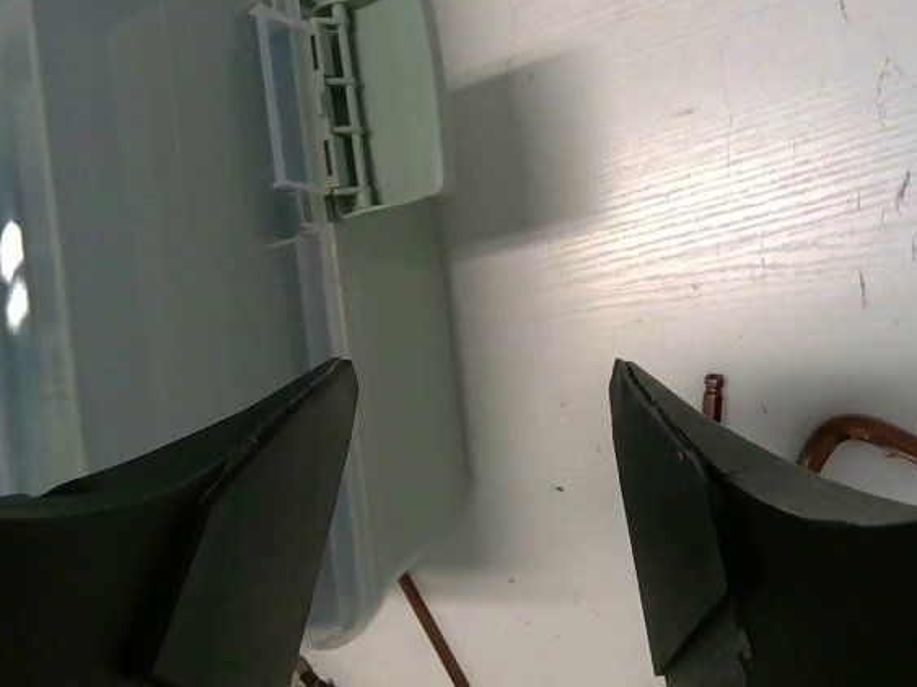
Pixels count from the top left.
Q: Scanning upward from the bottom edge of the image, which of the thin dark key @ (x=430, y=630) or the dark-red hex key @ (x=877, y=428) do you hit last?
A: The dark-red hex key
Q: To pan the camera from the thin dark key @ (x=430, y=630) toward the dark-red hex key @ (x=877, y=428), which way should it not turn, right or left?
A: Left
Q: Which half, top or bottom, does the dark-red hex key @ (x=877, y=428) occupy after the frame is given a three-quarter turn clockwise?
A: Top
